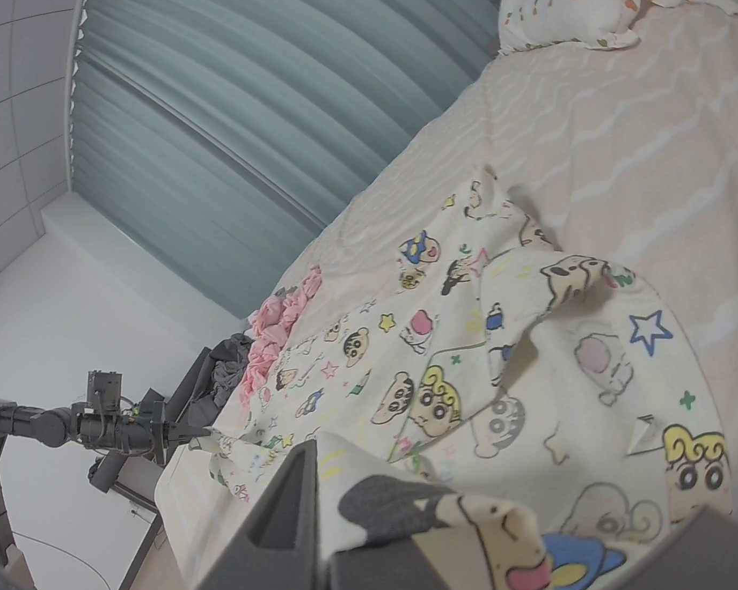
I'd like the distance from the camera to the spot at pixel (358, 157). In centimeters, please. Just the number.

142.4

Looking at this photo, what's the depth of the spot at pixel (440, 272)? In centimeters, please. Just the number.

29.8

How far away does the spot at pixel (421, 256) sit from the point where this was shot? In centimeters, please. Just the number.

31.0

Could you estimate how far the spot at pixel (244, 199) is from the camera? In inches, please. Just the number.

65.5

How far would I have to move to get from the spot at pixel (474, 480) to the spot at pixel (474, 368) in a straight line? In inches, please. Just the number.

2.8

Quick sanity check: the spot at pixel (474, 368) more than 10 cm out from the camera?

Yes.

